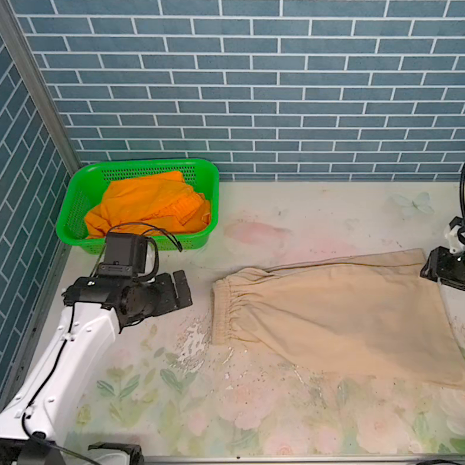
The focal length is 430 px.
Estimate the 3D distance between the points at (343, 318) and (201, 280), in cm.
34.7
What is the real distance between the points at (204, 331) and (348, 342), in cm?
31.2
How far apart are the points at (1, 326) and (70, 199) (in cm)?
33.8
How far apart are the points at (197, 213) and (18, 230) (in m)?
0.412
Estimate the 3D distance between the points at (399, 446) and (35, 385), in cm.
64.4
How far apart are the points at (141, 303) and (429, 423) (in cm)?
58.7
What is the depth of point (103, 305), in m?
0.557
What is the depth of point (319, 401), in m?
0.857
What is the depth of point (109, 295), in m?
0.571
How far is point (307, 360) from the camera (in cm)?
88.3
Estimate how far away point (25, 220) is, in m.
1.003
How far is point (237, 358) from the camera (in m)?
0.913
